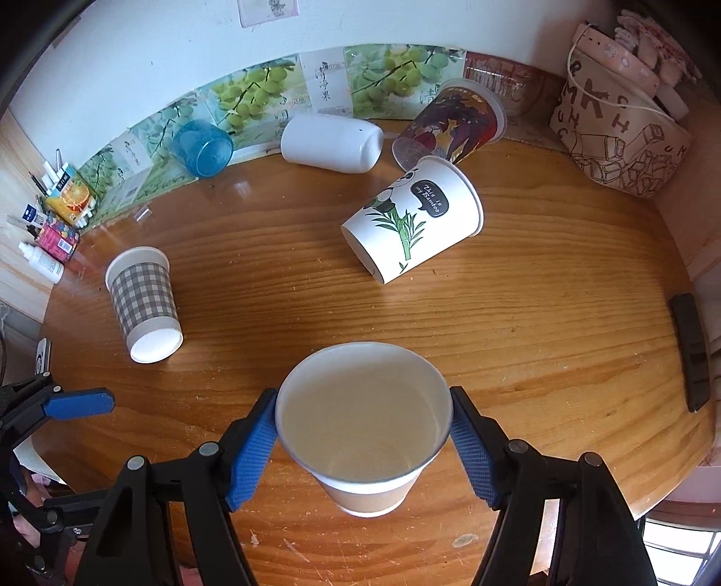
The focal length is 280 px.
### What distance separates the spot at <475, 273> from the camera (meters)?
0.210 meters.

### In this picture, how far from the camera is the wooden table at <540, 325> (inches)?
7.5 inches.

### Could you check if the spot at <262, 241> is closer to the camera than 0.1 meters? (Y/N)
N.

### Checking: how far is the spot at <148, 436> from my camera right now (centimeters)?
18.1 centimeters.

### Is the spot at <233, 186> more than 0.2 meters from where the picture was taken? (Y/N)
Y.

